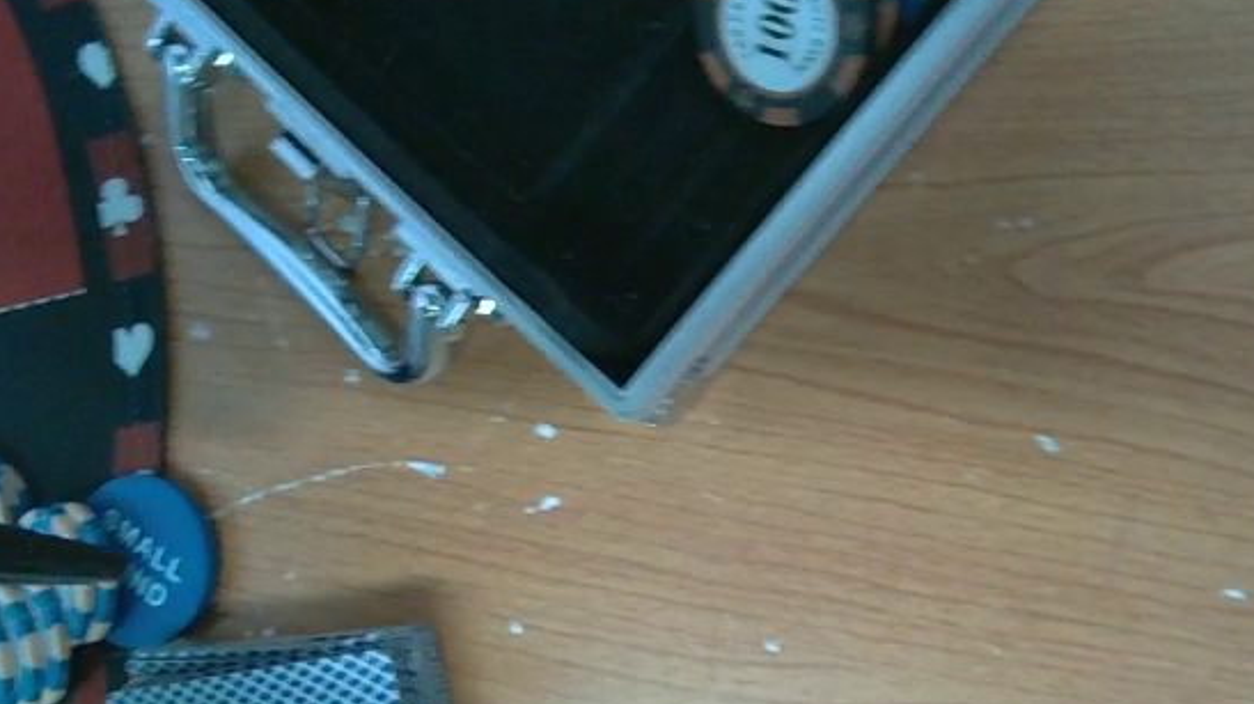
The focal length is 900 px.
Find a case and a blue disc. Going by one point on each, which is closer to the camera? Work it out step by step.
Case: at (496, 90), depth ≈ 21.9 cm
Blue disc: at (150, 514), depth ≈ 24.4 cm
Depths: 21.9 < 24.4
Answer: case
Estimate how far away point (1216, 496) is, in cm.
18.3
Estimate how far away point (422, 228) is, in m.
0.191
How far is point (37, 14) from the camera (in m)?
0.261
